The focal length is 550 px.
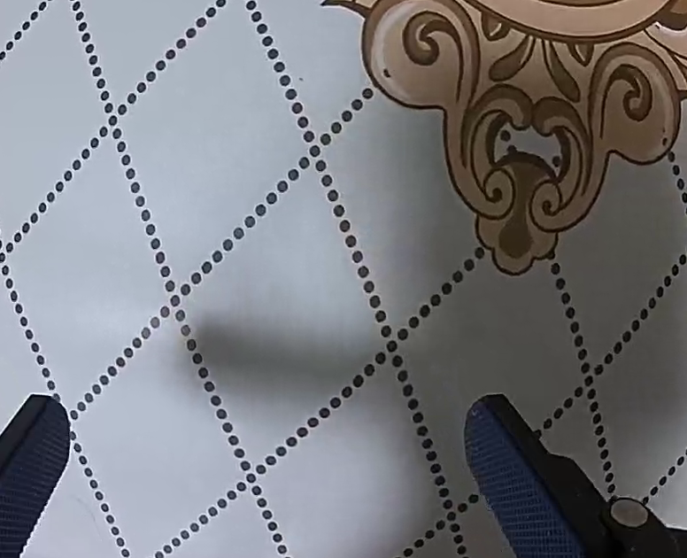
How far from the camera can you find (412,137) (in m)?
0.17

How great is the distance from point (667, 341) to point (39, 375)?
8.96 inches

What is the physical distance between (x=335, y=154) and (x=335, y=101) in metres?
0.02

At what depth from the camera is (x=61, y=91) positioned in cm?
16.8

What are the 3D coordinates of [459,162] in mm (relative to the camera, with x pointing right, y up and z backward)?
(38, 36, -167)

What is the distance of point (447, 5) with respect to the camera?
6.43 inches

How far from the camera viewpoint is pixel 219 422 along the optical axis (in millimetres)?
176

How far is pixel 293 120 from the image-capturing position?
0.17m

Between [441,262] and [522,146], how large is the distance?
4.6 centimetres

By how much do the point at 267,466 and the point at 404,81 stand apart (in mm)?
136

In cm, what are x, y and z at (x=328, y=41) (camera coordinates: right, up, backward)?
(-0.4, 7.8, -16.6)

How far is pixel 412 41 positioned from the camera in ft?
0.54

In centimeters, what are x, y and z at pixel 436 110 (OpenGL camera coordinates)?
(3.1, 5.3, -16.6)

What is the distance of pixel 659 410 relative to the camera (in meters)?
0.17

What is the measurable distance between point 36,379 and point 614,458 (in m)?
0.21

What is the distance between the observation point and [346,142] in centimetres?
16.8

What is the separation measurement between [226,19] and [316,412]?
0.14 m

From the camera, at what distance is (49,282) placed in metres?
0.17
